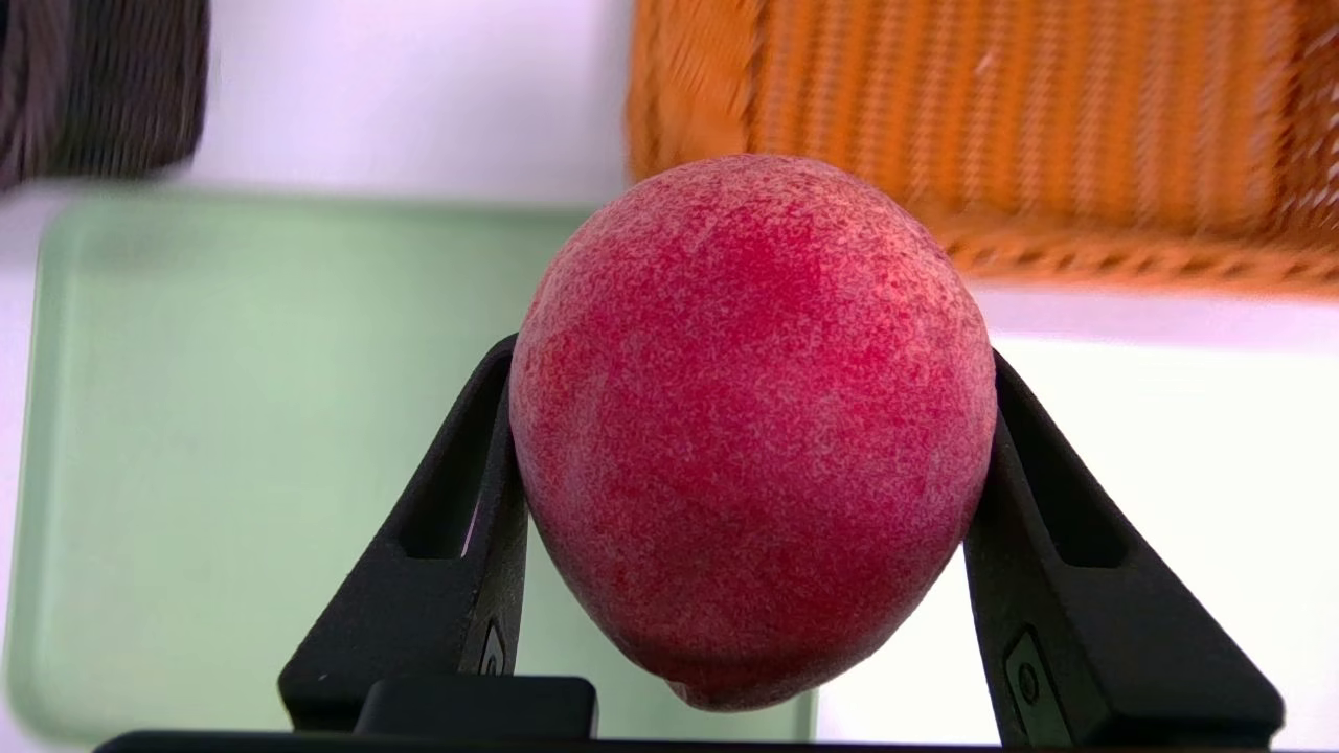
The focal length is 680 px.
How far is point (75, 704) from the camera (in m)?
0.33
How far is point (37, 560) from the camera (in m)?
0.34
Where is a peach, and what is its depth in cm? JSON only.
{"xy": [752, 429], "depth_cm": 7.5}
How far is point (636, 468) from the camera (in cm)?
7.9
